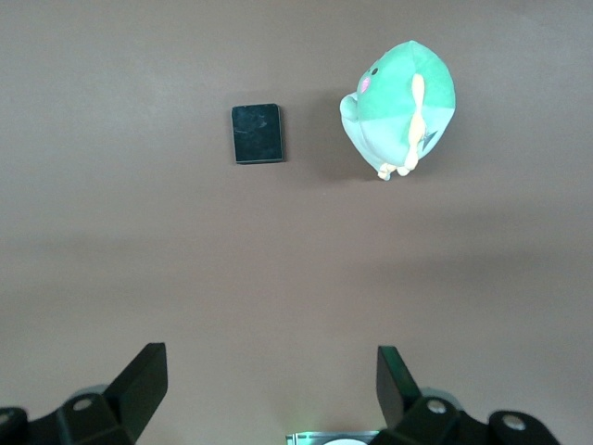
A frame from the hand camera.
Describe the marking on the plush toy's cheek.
A pink spot
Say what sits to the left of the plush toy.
A small dark rectangular block is to the left of the plush toy.
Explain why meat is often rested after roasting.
Resting lets the juices settle back through the meat so fewer run out when it is cut.
Tell me the distance from the camera to the spot at <258, 132>. Measure in inches.
21.1 inches
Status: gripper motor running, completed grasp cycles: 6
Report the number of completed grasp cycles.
6 cycles
Tell me the distance from the camera to the plush at <400, 102>. Measure in inches.
14.1 inches
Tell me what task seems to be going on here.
A gripper seems to be positioned over a surface, possibly to pick up one of the objects there.
Report the depth value at point <507, 129>. Measure in inches.
20.7 inches
